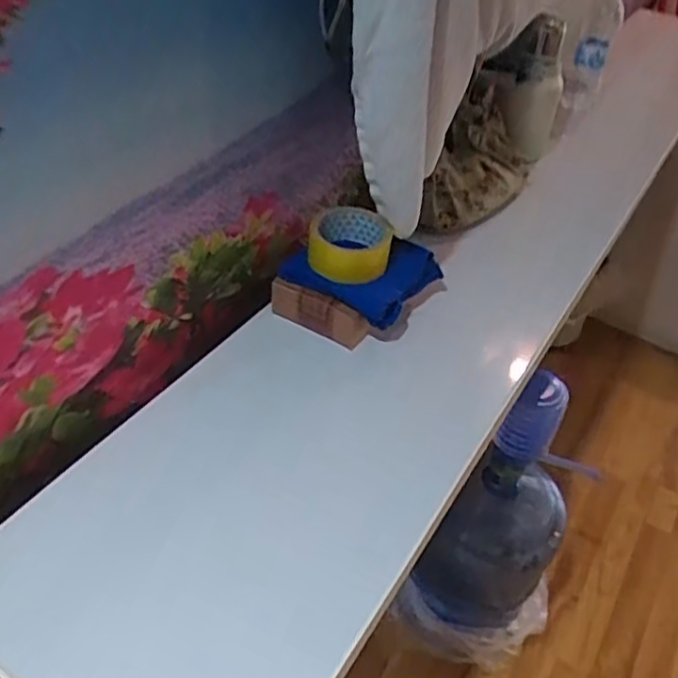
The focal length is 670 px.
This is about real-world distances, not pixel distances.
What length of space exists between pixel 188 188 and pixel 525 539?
74.6 centimetres

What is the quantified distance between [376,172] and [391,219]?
0.212 feet

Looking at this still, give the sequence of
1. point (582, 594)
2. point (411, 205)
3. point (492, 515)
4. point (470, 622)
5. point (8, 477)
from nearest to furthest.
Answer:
point (8, 477)
point (411, 205)
point (492, 515)
point (470, 622)
point (582, 594)

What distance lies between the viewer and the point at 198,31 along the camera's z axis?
2.591 feet

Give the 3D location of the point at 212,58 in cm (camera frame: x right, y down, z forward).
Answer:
(-15.2, -33.7, 80.6)

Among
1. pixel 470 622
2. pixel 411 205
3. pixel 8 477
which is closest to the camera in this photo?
pixel 8 477

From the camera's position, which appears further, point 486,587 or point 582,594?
point 582,594

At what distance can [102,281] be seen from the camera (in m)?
0.62

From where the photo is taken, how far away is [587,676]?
1253 mm

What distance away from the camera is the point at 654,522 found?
60.26 inches

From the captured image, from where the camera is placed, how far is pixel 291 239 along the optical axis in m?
0.89

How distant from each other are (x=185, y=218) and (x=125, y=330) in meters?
0.13

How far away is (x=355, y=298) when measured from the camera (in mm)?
769

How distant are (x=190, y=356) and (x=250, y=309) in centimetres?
10.7

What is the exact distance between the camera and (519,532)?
1061 millimetres

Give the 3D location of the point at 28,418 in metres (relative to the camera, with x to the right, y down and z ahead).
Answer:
(-0.279, 0.071, 0.602)

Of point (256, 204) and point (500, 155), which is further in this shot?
point (500, 155)

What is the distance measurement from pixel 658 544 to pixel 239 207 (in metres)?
1.21

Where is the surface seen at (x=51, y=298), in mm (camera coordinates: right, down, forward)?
(-244, -34, 569)

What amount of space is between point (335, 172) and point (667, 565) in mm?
1107

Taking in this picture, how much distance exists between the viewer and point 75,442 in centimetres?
68.1

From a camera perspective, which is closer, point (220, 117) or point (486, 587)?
point (220, 117)

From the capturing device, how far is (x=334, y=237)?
85.9cm
